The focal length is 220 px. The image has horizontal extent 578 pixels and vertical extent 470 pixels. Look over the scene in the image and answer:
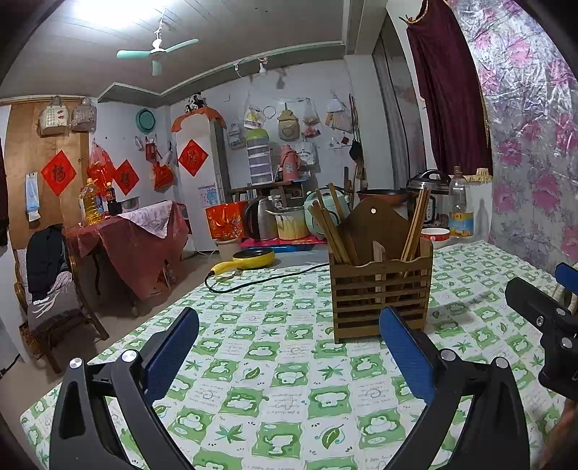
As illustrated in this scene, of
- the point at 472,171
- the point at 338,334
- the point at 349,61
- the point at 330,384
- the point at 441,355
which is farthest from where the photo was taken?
the point at 349,61

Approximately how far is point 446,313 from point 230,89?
3055mm

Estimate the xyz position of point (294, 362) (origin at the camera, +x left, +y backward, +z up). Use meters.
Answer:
(-0.006, -0.263, -0.152)

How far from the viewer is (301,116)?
225.2 cm

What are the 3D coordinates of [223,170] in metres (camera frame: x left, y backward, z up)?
(0.799, -2.466, 0.901)

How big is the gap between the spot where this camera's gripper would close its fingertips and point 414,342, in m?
0.076

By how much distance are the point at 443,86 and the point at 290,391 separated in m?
1.305

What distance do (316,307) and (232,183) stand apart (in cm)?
252.3

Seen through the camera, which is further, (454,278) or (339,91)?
(339,91)

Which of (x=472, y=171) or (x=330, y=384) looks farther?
(x=472, y=171)

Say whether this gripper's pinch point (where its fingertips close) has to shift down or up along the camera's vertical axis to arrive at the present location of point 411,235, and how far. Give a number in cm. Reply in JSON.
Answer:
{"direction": "up", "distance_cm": 5.0}

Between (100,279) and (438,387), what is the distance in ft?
7.751

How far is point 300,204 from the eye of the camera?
7.477 feet

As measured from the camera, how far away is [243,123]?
236.9 cm

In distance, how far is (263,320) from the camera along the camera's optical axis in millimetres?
382

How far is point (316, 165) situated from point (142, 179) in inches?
87.21

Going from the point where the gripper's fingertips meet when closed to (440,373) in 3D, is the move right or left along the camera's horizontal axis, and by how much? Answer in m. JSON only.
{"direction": "right", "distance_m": 0.054}

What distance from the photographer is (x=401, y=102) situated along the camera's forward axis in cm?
185.2

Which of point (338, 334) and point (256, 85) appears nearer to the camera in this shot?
point (338, 334)

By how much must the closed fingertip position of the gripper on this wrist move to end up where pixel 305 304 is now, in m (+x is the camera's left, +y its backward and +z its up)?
(-0.030, -0.297, -0.079)

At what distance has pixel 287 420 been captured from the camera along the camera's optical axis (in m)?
0.172

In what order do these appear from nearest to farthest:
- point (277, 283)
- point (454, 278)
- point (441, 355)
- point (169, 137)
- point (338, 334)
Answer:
point (441, 355), point (338, 334), point (454, 278), point (277, 283), point (169, 137)

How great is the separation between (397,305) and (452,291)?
0.199m

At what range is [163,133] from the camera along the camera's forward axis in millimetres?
2501

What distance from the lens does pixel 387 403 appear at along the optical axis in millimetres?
171

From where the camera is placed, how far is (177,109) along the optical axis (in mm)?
2442

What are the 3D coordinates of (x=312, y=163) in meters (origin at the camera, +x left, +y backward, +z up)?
(-0.244, -2.320, 0.912)
